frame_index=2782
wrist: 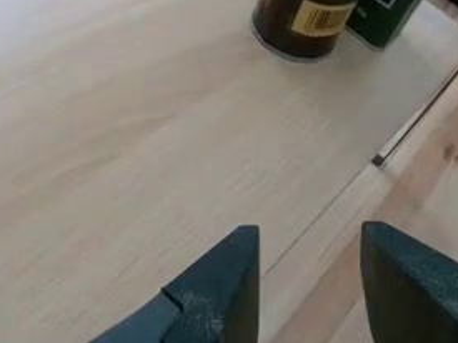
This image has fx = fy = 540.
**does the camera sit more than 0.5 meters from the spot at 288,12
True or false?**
False

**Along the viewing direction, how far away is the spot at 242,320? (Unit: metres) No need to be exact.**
0.08 meters

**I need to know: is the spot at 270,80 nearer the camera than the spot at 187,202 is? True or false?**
False

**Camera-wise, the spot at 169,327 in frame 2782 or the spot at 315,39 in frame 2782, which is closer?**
The spot at 169,327 in frame 2782

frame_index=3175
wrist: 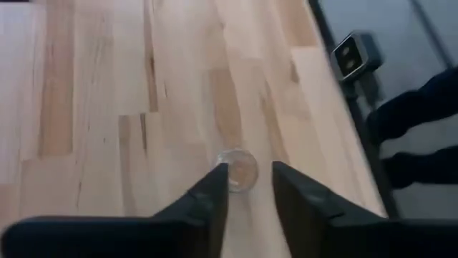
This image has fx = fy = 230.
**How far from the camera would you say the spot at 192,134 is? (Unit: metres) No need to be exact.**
0.25 meters

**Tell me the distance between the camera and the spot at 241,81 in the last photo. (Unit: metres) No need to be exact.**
0.28 meters

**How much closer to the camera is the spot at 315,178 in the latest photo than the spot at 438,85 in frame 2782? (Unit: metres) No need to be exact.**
0.05 meters

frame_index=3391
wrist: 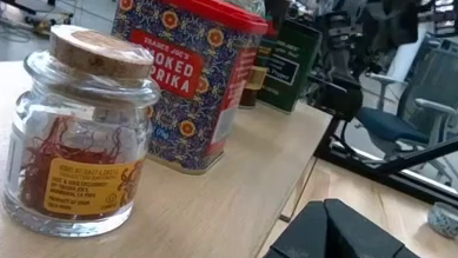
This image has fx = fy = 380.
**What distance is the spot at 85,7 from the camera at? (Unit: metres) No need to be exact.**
4.64 meters

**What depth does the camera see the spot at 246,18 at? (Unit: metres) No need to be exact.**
0.17 meters

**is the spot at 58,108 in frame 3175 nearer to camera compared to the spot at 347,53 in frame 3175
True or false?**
True

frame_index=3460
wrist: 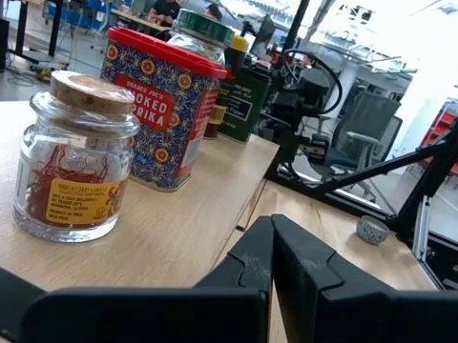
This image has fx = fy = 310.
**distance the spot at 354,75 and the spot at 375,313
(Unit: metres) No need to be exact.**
5.12 meters

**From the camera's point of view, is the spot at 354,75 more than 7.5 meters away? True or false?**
False

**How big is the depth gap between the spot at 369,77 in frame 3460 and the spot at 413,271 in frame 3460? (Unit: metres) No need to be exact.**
3.94 meters

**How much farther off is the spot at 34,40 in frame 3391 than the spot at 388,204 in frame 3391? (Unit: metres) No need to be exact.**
2.91 meters

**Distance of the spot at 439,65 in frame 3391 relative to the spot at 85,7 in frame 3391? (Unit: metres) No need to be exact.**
3.82 meters

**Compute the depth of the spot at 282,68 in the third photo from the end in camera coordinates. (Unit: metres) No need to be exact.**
0.30 meters

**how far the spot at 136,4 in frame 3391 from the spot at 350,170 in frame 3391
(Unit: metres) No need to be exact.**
0.61 meters

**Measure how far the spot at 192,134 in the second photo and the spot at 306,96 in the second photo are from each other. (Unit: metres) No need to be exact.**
0.15 meters

